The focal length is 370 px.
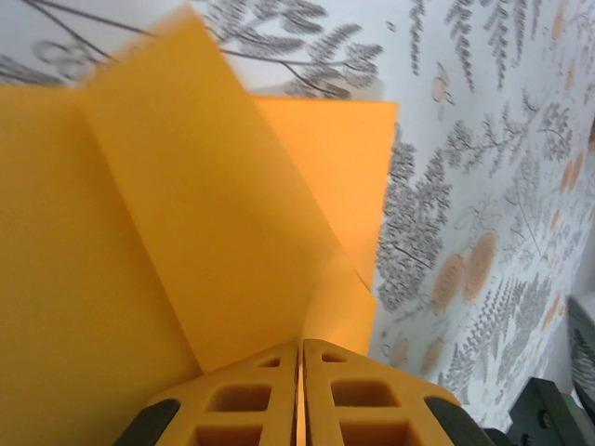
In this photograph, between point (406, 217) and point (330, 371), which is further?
point (406, 217)

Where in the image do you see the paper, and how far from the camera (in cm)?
(186,232), 6.4 cm

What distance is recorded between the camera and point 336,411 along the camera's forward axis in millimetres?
60

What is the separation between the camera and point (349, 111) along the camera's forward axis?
3.51 inches

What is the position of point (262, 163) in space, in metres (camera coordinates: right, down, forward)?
(-0.006, -0.011, 0.070)

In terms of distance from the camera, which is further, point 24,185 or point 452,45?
point 452,45

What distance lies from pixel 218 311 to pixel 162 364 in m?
0.014

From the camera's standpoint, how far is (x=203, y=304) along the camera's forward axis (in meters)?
0.071

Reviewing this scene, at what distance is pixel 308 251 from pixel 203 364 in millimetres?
33

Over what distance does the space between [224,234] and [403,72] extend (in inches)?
2.81

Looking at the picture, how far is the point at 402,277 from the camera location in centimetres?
13.4

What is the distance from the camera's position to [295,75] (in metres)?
0.076

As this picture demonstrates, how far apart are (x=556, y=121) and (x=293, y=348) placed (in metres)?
0.248

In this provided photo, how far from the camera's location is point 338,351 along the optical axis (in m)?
0.082

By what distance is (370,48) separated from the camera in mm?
90

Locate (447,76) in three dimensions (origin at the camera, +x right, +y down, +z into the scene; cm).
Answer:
(5.1, -4.9, 12.1)

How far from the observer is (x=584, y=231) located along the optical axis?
48.8 cm

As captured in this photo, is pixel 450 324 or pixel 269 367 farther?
pixel 450 324
